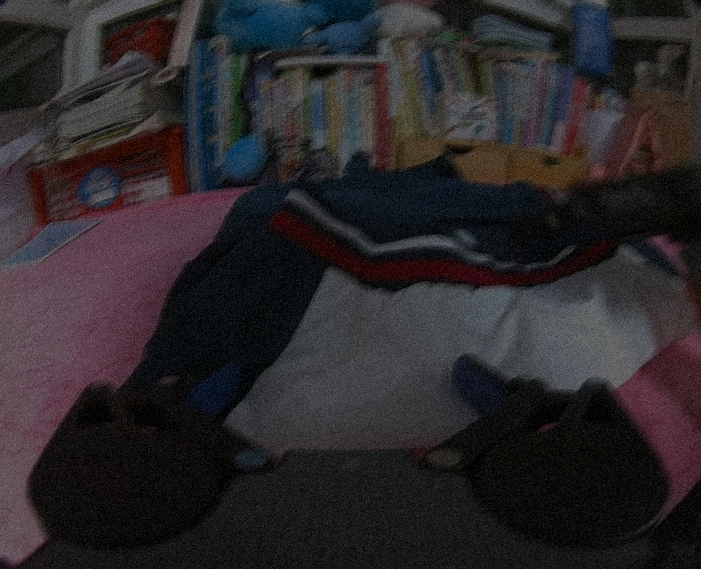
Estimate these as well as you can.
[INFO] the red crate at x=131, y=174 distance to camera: 17.6 inches.
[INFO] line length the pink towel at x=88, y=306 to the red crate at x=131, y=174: 13.9 inches.
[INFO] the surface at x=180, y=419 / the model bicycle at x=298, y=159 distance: 21.3 inches.
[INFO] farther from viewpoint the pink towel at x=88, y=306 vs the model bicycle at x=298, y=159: The model bicycle.
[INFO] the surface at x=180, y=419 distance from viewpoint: 2.8 inches.
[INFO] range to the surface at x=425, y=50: 20.3 inches.
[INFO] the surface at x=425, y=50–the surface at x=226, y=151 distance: 17.0 inches.
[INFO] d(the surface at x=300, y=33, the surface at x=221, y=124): 8.5 inches.
